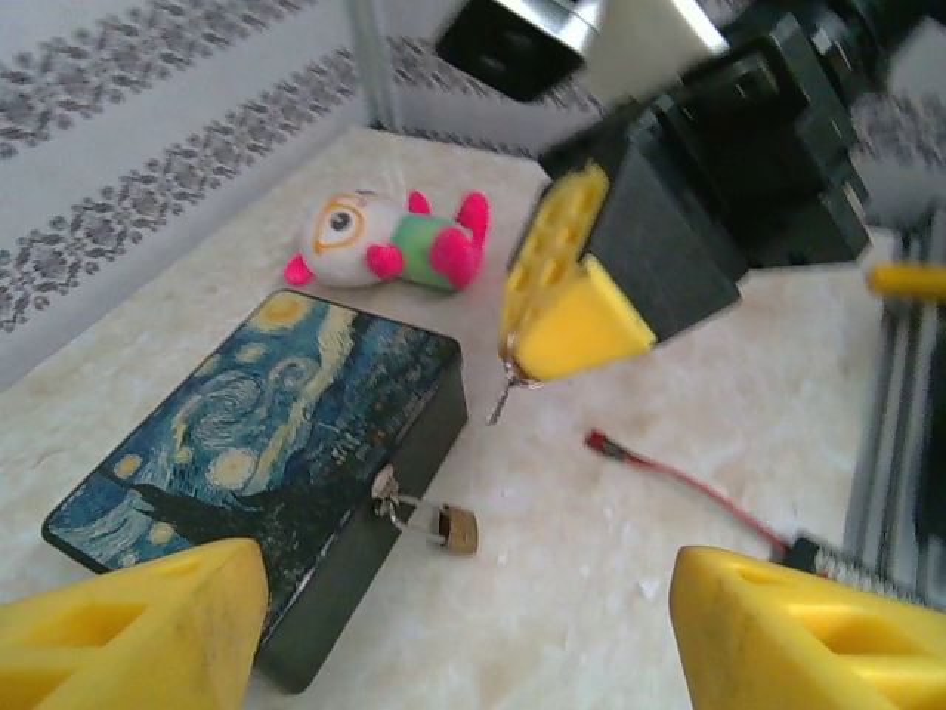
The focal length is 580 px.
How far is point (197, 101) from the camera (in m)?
0.66
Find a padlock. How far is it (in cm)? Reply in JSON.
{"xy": [458, 528], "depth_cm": 39.6}
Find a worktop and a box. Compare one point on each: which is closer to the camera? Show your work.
Worktop: pixel (665, 385), depth ≈ 48.6 cm
Box: pixel (252, 429), depth ≈ 38.8 cm
Compare the depths: 38.8 < 48.6
Closer to the camera: box
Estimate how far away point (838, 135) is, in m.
0.15
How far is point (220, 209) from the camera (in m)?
0.73
